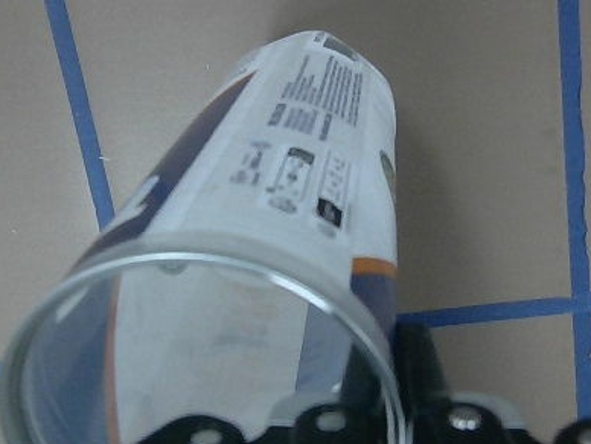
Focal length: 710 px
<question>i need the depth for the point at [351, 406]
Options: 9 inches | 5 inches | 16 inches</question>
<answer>5 inches</answer>
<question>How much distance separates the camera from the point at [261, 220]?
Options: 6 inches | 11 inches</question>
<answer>6 inches</answer>
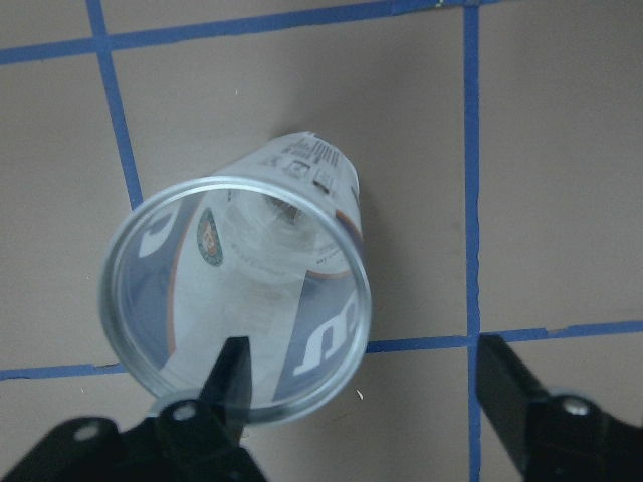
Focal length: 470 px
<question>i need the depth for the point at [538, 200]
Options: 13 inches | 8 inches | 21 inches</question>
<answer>13 inches</answer>
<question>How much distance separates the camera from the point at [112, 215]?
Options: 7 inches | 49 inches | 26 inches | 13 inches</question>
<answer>13 inches</answer>
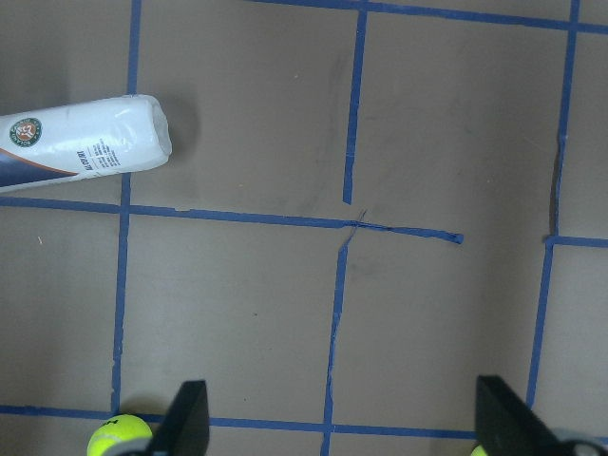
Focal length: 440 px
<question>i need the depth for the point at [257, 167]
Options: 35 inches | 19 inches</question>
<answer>19 inches</answer>
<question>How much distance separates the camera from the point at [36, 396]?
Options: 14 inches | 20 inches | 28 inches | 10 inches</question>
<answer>20 inches</answer>
